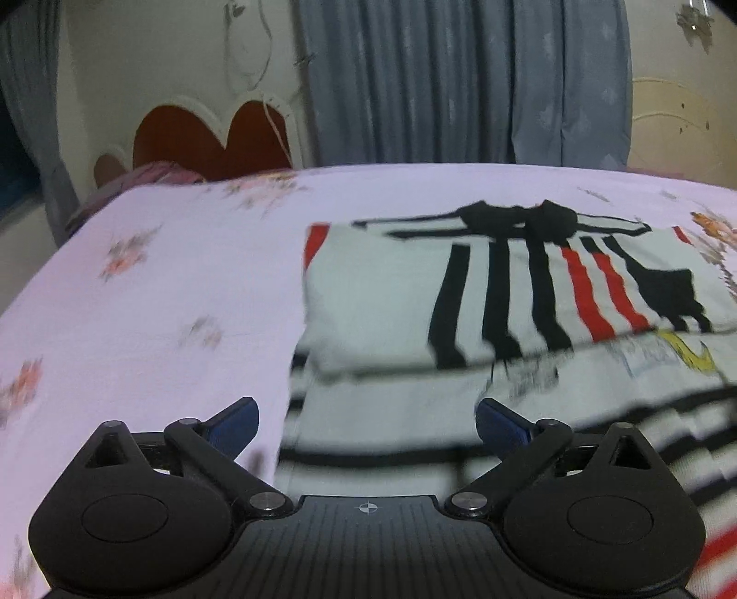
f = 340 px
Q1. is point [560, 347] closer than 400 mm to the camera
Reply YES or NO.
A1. YES

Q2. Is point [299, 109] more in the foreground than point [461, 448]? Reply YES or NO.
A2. NO

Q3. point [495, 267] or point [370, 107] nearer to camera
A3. Comparing point [495, 267] and point [370, 107], the smaller distance from the camera belongs to point [495, 267].

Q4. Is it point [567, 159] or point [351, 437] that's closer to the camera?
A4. Checking point [567, 159] against point [351, 437], the one with less depth is point [351, 437].

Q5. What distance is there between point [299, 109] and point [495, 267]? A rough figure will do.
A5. Taking depth into account, point [299, 109] and point [495, 267] are 1529 mm apart.

